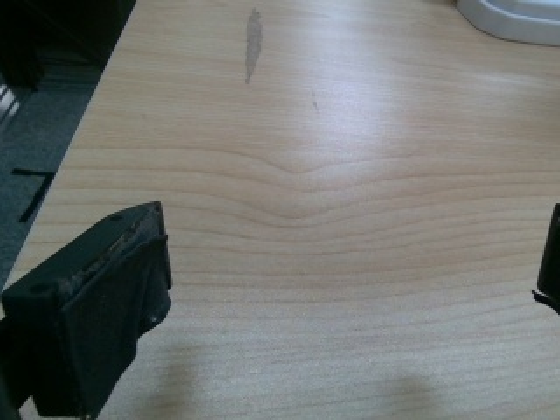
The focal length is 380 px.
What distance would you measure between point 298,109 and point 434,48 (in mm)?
134

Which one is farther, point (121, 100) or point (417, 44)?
point (417, 44)

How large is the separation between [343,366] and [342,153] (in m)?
0.094

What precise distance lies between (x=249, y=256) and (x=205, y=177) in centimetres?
4.0

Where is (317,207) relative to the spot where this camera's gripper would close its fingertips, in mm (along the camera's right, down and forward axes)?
(-6, -3, 36)

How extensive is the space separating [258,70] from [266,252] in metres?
0.118

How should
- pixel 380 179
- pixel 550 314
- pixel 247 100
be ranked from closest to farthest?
pixel 550 314
pixel 380 179
pixel 247 100

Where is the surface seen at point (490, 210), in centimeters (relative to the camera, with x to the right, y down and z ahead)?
(9.0, 0.0, 15.5)

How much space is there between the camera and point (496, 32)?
276 mm

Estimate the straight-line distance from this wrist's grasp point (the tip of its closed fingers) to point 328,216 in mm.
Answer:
34

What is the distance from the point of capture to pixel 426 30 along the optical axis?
0.270 m

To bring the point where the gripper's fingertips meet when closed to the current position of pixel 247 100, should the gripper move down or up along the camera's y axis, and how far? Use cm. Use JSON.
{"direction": "up", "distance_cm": 5.5}

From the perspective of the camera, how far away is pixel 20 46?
1.220 metres

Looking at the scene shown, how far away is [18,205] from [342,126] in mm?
1029

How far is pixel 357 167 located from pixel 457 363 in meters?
0.087

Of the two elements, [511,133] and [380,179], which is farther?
[511,133]

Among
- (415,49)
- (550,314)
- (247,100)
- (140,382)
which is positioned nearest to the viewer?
(140,382)

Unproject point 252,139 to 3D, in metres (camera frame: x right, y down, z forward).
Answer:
(-0.011, -0.031, 0.169)

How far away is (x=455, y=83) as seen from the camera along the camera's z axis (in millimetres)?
223

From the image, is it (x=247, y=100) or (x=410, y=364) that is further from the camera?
(x=247, y=100)

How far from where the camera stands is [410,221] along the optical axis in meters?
0.146

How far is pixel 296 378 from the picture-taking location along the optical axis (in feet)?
0.343

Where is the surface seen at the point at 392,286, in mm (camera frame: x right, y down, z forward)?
(39, 26, 126)

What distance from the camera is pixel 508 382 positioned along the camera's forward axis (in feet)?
0.353

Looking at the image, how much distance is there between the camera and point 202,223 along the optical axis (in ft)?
0.448

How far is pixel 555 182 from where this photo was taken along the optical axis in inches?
6.75

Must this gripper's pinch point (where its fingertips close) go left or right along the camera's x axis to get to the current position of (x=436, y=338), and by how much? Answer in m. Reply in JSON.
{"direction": "right", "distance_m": 0.029}
